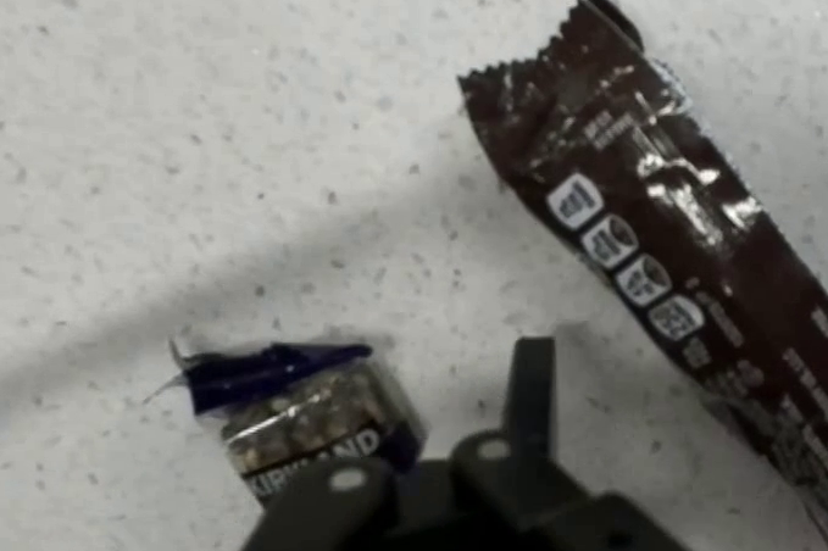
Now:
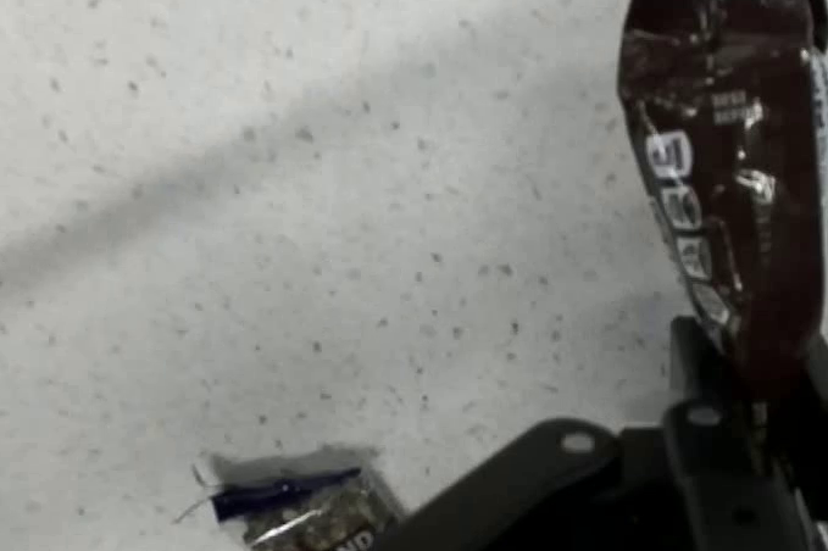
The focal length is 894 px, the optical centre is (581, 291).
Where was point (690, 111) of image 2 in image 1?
moved
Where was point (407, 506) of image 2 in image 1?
[420, 415]
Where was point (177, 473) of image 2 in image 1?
[153, 356]
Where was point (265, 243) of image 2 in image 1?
[280, 56]
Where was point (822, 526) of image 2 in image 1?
moved
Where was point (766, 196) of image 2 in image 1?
moved
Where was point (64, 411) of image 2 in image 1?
[28, 268]
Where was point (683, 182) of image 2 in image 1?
moved
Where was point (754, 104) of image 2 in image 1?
moved
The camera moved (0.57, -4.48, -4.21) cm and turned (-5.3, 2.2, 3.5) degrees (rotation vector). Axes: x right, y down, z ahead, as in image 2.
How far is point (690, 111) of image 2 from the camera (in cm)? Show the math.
In image 1: it moved, so can't triangulate
Depth by eye ≈ 12.3 cm
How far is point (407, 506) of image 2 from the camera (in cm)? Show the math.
In image 1: (420, 415)
Lens distortion: small
With the camera's turn undone = (420, 415) rotated by (5.3, -2.2, -3.5) degrees = (391, 343)
Parallax in y = 343 − 506 = -163 px
Pixels from centre = 343 − 291 = 52 px
Depth = (focal length × move down − pixels from centre × move ahead) / parallax = (894 × (-4.48) − 52 × (-4.21)) / (-163) = (-4005.12 − (-218.92)) / (-163) = -3786.2 / (-163) = 23.2 cm
